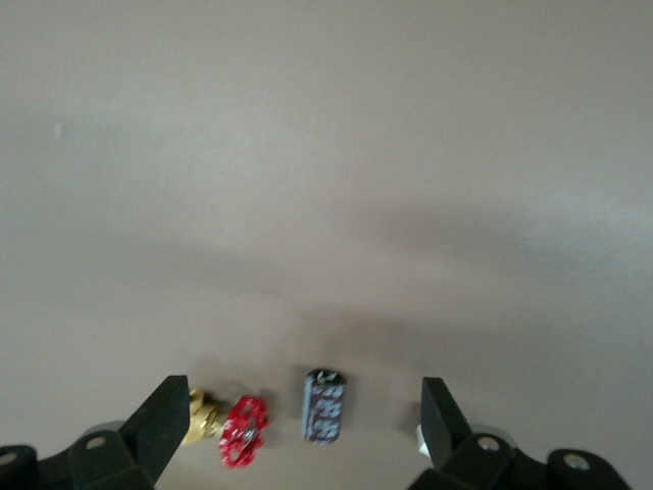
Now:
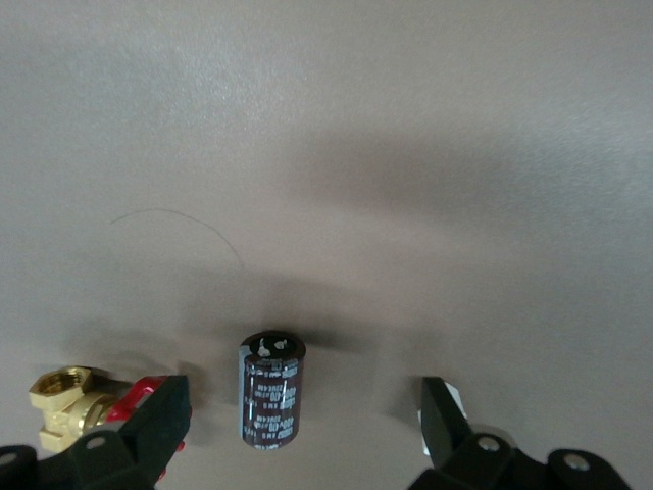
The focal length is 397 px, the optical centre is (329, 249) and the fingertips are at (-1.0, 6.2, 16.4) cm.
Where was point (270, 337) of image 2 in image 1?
[325, 371]
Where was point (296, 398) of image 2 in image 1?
[340, 410]
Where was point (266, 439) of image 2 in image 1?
[320, 437]
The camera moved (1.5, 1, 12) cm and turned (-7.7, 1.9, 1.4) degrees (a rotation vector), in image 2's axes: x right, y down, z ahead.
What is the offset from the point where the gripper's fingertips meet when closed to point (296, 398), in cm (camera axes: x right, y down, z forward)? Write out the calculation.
Match in image 1: (340, 410)
Lens distortion: small
Without the rotation = (340, 410) rotated by (7.7, -1.9, -1.4) degrees = (330, 351)
Parallax in y = 351 − 398 = -47 px
Pixels from centre = 351 − 249 = 102 px
Depth = (focal length × move down − pixels from centre × move ahead) / parallax = (397 × 1 − 102 × 12) / (-47) = (397 − 1224) / (-47) = -827 / (-47) = 17.6 cm
Right of the camera = (x − centre x) × depth / focal length = (296 − 329) × 17.6 / 397 = -1.5 cm
Down from the camera = (y − centre y) × depth / focal length = (398 − 249) × 17.6 / 397 = 6.6 cm
Offset = (right, down, depth) − fingertips = (-1.5, 6.6, 17.6) − (-1.0, 6.2, 16.4) = (-0.5, 0.4, 1.2) cm
If I closed now, would that point be between the fingertips? maybe
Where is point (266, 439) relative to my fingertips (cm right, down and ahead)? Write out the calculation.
Match in image 1: (320, 437)
Lens distortion: small
Without the rotation = (320, 437) rotated by (7.7, -1.9, -1.4) degrees = (311, 376)
Parallax in y = 376 − 439 = -63 px
Pixels from centre = 376 − 249 = 127 px
Depth = (focal length × move down − pixels from centre × move ahead) / parallax = (397 × 1 − 127 × 12) / (-63) = (397 − 1524) / (-63) = -1127 / (-63) = 17.9 cm
Right of the camera = (x − centre x) × depth / focal length = (266 − 329) × 17.9 / 397 = -2.8 cm
Down from the camera = (y − centre y) × depth / focal length = (439 − 249) × 17.9 / 397 = 8.6 cm
Offset = (right, down, depth) − fingertips = (-2.8, 8.6, 17.9) − (-1.0, 6.2, 16.4) = (-1.8, 2.4, 1.5) cm
If I closed now, would that point be between the fingertips? no
